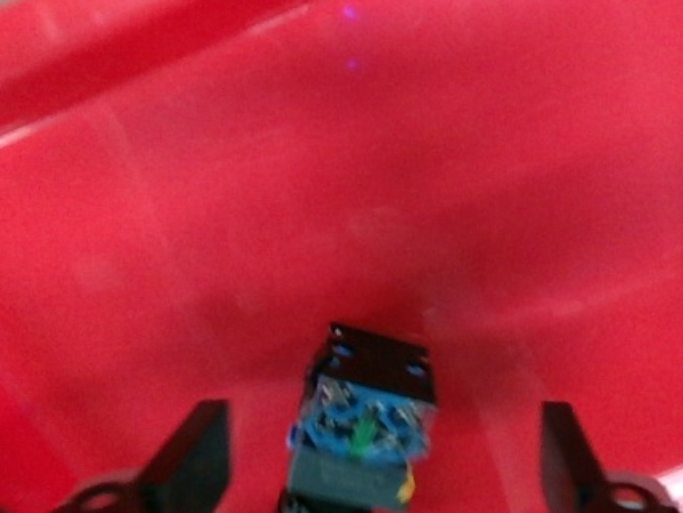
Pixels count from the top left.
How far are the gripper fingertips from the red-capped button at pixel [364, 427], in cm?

roughly 0.7 cm

